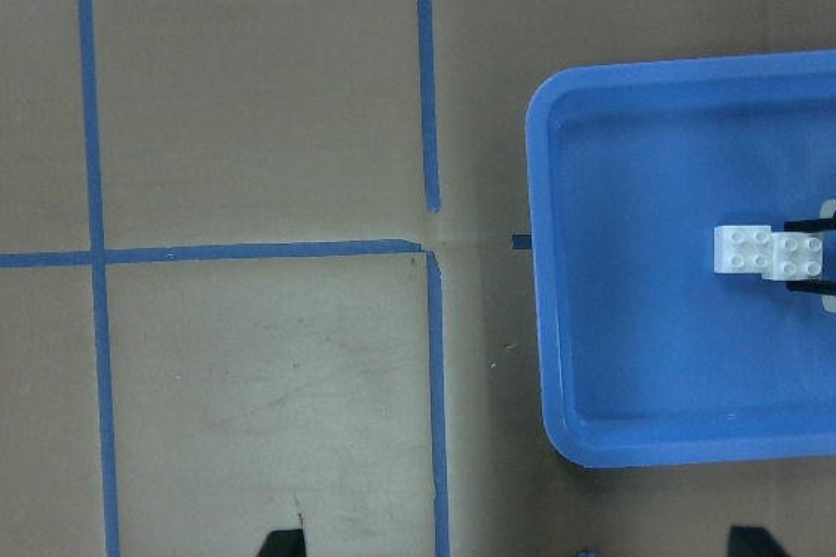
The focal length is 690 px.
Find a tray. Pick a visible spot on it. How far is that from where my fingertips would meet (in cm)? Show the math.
Where the fingertips would meet: pixel (520, 534), depth ~ 16.0 cm
Tray: pixel (676, 363), depth ~ 48.7 cm
Ahead = object depth - fingertip depth = 48.7 - 16.0 = 32.7 cm
Right of the fingertips ~ 13.5 cm
Down from the fingertips ~ -0.2 cm
Distance = sqrt(ahead**2 + right**2 + down**2) = sqrt(32.7**2 + 13.5**2 + (-0.2)**2) = 35.4 cm
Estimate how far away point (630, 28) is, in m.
0.482
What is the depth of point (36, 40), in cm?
49.1
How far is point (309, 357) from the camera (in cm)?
49.5
